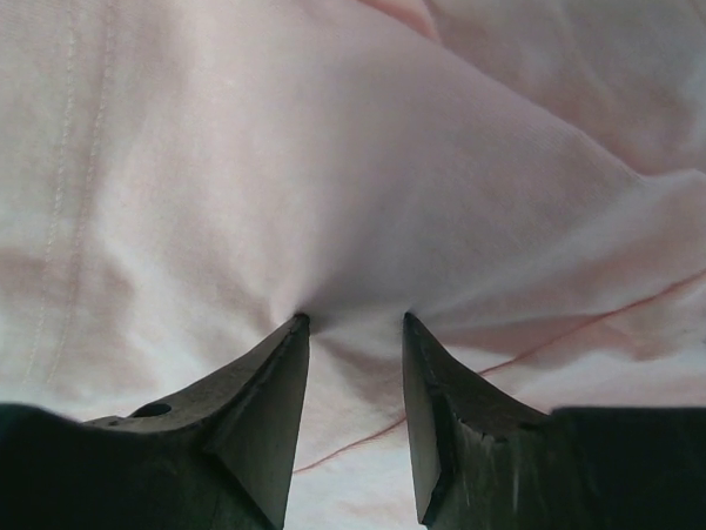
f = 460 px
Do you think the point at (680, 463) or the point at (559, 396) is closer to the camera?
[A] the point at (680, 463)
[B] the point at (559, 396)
A
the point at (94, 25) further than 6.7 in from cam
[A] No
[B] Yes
A
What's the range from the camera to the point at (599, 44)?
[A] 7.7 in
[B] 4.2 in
B
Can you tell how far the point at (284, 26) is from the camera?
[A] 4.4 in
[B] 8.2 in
A
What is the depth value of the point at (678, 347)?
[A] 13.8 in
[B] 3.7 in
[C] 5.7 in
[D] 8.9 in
C
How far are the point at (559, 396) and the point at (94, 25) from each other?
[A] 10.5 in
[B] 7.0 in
B
